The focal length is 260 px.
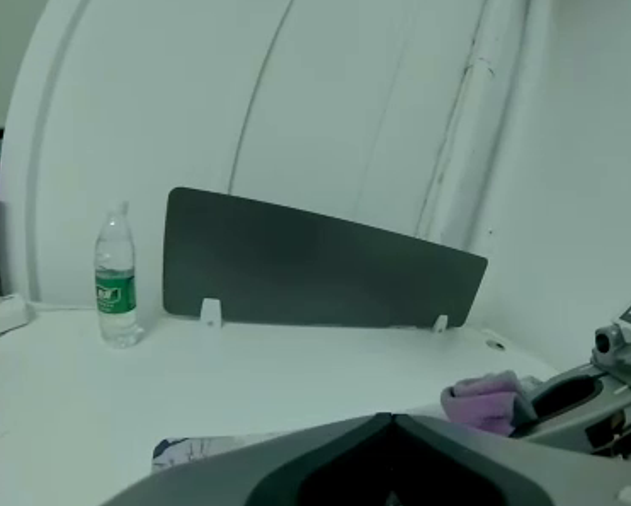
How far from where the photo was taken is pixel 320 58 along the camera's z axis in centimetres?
55.1

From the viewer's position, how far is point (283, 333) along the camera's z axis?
0.54 m

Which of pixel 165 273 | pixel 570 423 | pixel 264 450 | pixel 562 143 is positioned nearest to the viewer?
pixel 264 450

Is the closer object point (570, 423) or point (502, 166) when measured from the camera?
point (570, 423)

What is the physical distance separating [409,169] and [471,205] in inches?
10.65

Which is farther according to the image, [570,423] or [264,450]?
[570,423]

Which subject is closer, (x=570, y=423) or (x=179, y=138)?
(x=570, y=423)

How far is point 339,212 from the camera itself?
2.158 feet

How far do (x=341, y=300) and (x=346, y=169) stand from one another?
0.32 meters

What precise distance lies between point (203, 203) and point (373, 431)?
463mm

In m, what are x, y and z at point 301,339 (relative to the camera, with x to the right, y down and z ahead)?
(-0.033, 0.179, 0.525)

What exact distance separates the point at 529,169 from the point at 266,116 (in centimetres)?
87.0

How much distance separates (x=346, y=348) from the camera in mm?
518

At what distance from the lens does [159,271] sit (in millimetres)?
576

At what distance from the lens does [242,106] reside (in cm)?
54.4

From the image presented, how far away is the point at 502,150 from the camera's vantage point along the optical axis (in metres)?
0.67

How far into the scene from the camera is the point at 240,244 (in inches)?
19.42

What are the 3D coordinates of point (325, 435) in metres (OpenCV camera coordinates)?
(0.000, 0.064, 0.079)

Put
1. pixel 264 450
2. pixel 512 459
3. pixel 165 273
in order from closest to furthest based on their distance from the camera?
pixel 512 459, pixel 264 450, pixel 165 273

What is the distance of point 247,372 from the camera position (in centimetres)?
39.7

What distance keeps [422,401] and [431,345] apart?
0.25 metres

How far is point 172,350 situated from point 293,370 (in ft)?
0.69

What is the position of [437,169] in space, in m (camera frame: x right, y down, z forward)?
(0.337, -0.251, 0.671)
